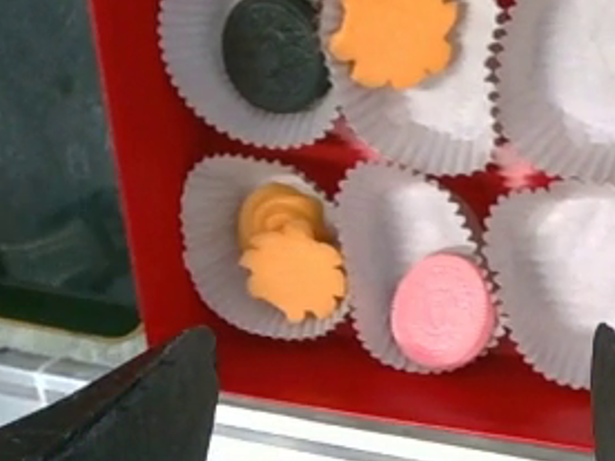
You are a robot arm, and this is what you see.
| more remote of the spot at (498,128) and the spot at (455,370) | spot at (455,370) |
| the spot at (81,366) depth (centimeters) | 46.7 |
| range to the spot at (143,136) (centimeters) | 33.8 |
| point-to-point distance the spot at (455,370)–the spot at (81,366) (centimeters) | 21.7 |
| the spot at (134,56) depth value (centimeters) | 33.0 |
